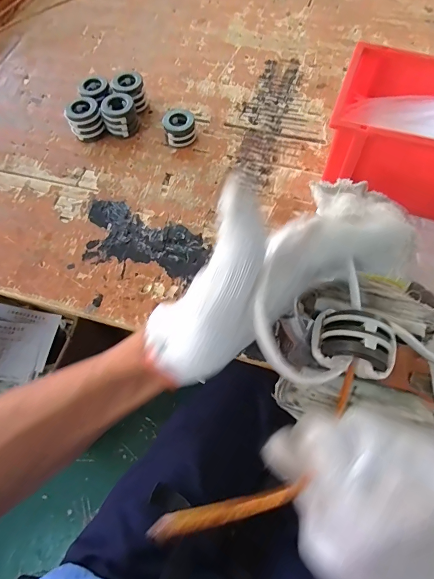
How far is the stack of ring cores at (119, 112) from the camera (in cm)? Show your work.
Opposite edges: (119, 93), (119, 137)
Real size ≈ 6.4 cm
Apparent size = 137 − 93 = 44 px
Focal length ≈ 370 px
Distance from the camera = focal length × real size ÷ apparent size = 370 × 6.4 ÷ 44 = 53.8 cm
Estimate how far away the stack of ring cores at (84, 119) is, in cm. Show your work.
Opposite edges: (77, 98), (95, 139)
Real size ≈ 6.4 cm
Apparent size = √((95 − 77)² + (139 − 98)²) = 45 px
Distance from the camera = focal length × real size ÷ apparent size = 370 × 6.4 ÷ 45 = 52.6 cm
